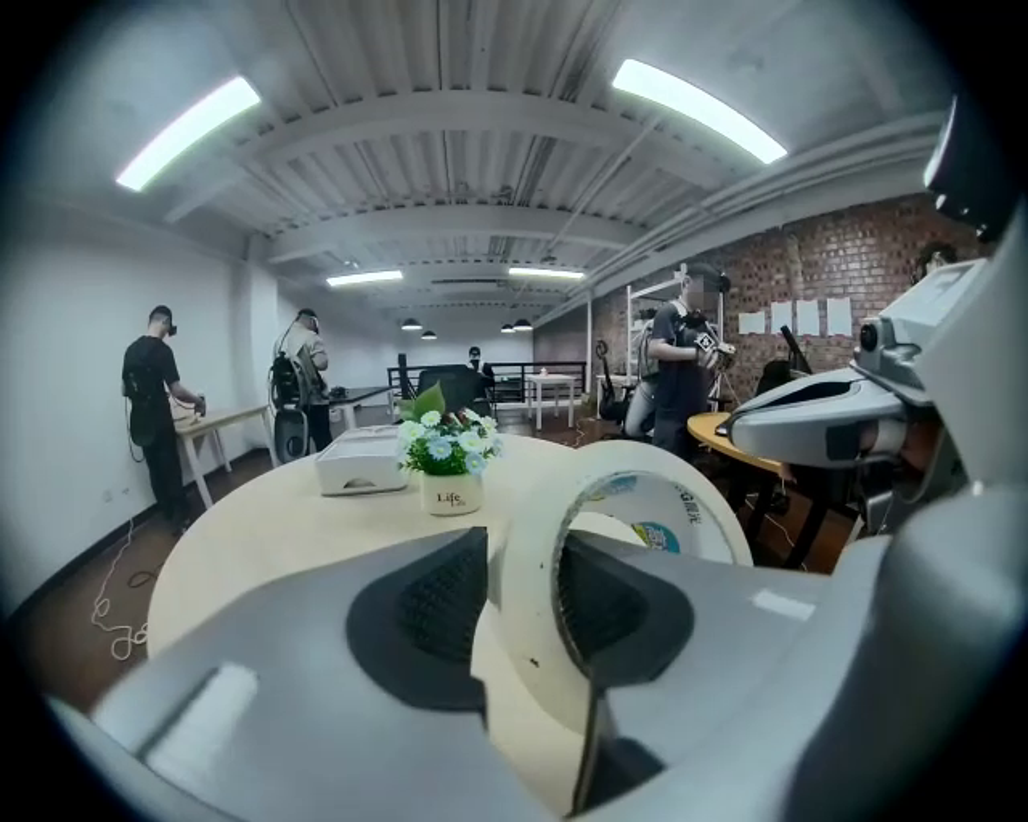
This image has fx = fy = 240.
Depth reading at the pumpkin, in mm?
No pumpkin in this image.
